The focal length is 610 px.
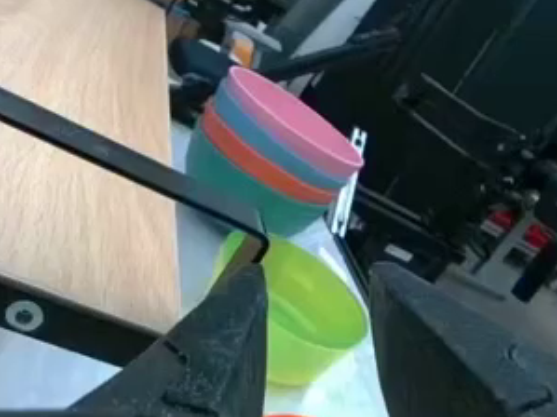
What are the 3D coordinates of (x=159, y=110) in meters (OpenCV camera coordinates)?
(-0.052, -0.042, 0.257)

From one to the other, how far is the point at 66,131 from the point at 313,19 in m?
2.95

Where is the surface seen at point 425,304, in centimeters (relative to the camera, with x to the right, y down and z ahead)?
(2.1, 1.4, 8.7)

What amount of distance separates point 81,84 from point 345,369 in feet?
1.15

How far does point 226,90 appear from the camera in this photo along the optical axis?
0.53 meters

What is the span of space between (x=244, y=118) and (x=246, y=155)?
0.103 feet

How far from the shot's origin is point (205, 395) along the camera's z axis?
2.42 inches

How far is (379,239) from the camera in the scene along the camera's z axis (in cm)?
92.3

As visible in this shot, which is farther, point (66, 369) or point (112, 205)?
point (66, 369)

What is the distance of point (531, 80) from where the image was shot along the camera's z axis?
3.36m

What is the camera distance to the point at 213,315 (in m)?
0.08

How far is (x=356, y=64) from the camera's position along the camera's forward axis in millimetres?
862

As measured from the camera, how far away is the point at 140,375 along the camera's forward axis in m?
0.07

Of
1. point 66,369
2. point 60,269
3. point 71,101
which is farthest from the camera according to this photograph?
point 66,369

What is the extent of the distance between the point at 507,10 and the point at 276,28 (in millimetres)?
1432

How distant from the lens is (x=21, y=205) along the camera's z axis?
149mm

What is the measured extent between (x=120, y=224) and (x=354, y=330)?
323 millimetres

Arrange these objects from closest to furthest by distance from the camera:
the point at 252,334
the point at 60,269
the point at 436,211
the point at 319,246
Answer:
the point at 252,334
the point at 60,269
the point at 319,246
the point at 436,211

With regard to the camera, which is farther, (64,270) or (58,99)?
(58,99)

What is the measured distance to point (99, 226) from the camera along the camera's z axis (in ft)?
0.53

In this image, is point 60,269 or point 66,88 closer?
point 60,269

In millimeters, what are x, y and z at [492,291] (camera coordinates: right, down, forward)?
(1470, 567, 4211)

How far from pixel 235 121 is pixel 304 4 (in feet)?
8.41
